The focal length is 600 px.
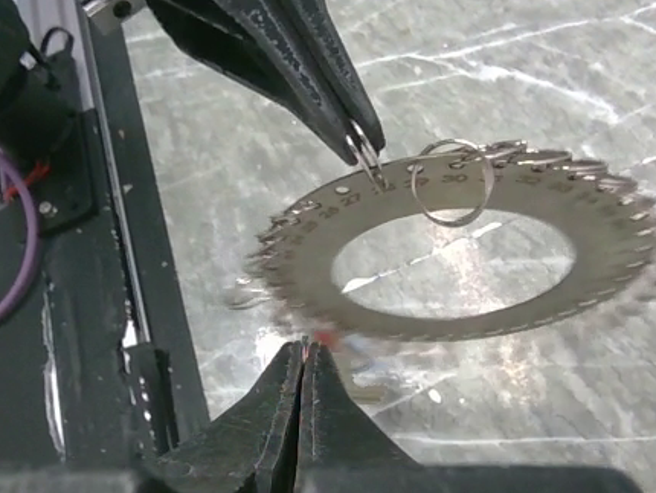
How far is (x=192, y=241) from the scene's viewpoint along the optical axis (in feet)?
1.428

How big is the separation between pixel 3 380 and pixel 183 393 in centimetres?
14.2

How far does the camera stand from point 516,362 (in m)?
0.334

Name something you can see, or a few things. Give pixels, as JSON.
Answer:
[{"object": "grey toothed metal ring", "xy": [485, 310]}]

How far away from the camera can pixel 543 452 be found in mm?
308

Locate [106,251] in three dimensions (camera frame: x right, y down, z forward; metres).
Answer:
(-0.167, 0.004, 0.451)

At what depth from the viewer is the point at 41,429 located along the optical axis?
15.38 inches

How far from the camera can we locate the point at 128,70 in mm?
545

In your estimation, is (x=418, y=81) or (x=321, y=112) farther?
(x=418, y=81)

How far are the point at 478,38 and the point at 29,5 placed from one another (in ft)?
1.545

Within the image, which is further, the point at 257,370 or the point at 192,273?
the point at 192,273

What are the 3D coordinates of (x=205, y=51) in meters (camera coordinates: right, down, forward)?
(-0.037, -0.059, 0.186)

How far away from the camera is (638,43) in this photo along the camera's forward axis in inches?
16.19

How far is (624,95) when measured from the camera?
39.6 cm

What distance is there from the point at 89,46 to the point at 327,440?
0.582 m

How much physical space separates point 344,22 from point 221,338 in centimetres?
27.6

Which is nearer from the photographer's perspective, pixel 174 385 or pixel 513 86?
pixel 174 385

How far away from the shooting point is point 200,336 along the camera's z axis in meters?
0.397
